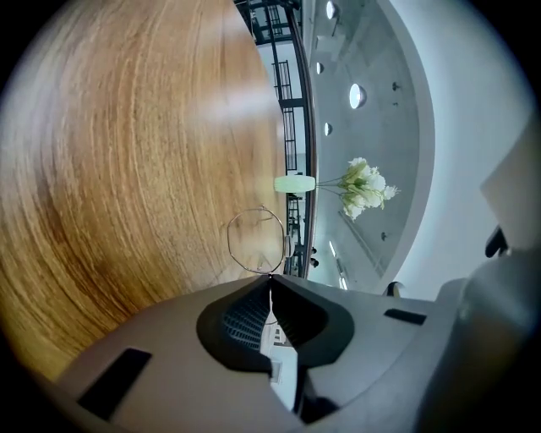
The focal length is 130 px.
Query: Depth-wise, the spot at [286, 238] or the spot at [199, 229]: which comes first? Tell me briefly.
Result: The spot at [199, 229] sits closer.
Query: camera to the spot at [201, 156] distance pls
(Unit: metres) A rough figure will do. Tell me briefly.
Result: It's about 0.09 metres away.
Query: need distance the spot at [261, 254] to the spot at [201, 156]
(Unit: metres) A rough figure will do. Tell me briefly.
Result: Roughly 0.22 metres in a straight line.
